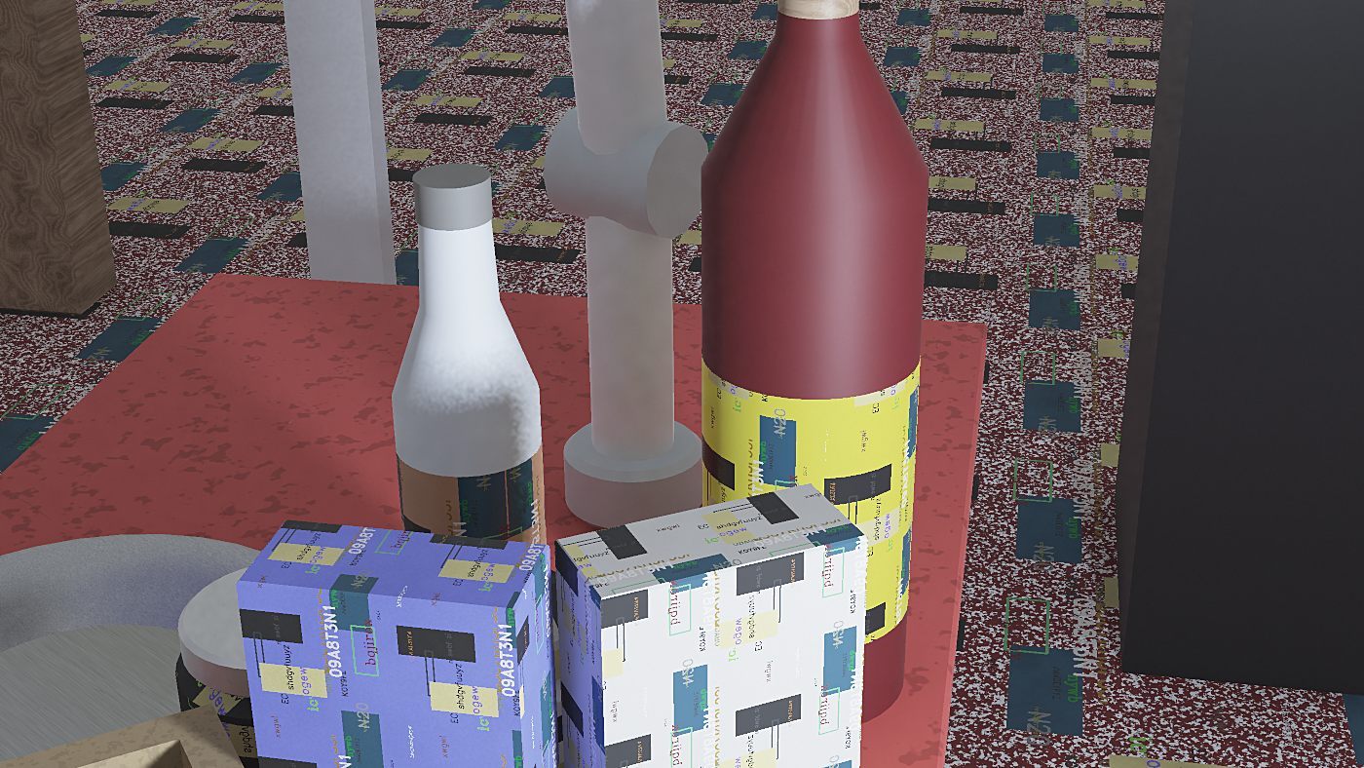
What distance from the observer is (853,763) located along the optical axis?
61.0 cm

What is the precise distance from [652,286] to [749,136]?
206 millimetres

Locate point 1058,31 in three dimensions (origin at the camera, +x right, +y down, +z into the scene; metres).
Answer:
(0.814, -0.761, 4.083)

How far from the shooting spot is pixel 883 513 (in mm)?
756

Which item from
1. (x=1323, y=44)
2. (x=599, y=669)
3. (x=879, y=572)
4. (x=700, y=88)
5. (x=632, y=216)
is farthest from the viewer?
(x=700, y=88)

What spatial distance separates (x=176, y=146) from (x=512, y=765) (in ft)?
10.004

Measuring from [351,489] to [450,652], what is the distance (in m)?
0.459

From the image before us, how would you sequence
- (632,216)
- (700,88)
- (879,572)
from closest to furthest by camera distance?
(879,572) → (632,216) → (700,88)

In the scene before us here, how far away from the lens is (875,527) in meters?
0.756

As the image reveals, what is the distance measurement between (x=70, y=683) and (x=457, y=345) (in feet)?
0.796

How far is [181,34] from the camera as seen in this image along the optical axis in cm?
412.4

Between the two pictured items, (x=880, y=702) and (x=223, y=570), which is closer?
(x=880, y=702)

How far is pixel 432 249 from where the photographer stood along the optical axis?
0.730m

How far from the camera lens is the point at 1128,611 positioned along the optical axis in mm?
1855

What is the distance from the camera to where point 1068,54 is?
12.871 feet

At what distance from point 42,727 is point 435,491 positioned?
0.654 ft

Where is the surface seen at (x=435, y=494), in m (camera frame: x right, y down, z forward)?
(-0.099, 0.044, 0.759)

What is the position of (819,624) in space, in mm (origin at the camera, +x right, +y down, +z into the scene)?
(42, 74, 580)

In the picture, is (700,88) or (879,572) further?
(700,88)

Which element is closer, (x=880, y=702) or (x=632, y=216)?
(x=880, y=702)

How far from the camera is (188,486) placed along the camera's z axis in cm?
98.9

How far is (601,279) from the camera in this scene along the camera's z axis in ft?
2.949

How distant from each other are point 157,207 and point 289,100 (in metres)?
0.604
